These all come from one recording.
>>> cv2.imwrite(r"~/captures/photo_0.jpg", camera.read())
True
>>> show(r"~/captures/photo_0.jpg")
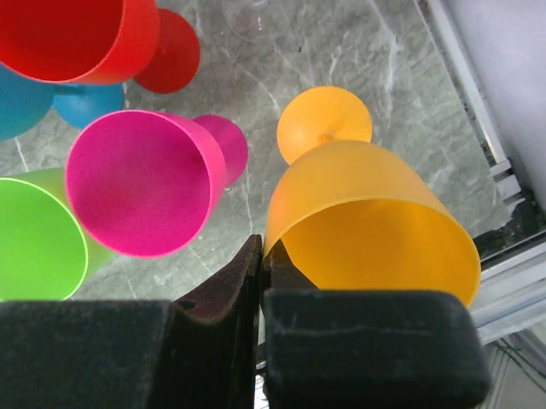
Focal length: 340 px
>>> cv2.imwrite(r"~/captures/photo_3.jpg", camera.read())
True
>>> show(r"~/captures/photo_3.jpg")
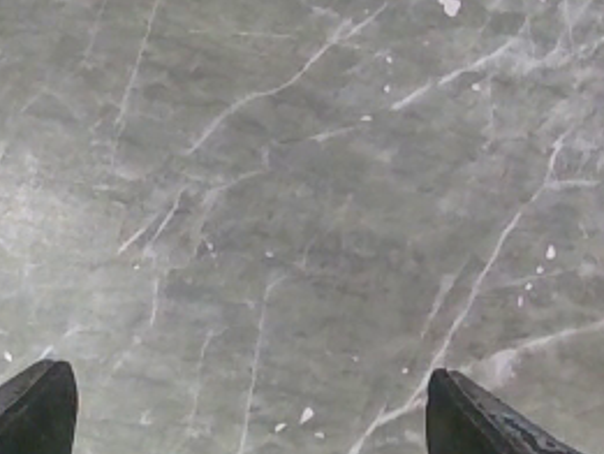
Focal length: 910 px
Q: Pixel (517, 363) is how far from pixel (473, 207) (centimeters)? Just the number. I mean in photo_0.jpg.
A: 23.2
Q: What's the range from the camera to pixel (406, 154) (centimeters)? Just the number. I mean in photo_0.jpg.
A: 33.6
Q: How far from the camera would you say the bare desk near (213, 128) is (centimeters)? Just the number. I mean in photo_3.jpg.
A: 41.1
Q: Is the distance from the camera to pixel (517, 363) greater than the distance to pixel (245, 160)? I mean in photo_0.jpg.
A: Yes.
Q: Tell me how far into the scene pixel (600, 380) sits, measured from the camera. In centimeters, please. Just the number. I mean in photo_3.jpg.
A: 41.9
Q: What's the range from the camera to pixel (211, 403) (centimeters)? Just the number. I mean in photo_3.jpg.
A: 37.2
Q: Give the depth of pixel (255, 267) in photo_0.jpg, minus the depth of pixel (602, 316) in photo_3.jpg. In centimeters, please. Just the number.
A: -32.3
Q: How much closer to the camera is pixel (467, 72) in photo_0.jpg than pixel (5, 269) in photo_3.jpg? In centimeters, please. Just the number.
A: 5.2
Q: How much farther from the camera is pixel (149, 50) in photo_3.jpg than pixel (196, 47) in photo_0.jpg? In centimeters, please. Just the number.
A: 10.3
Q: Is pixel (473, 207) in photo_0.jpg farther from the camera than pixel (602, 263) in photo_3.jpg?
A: No.
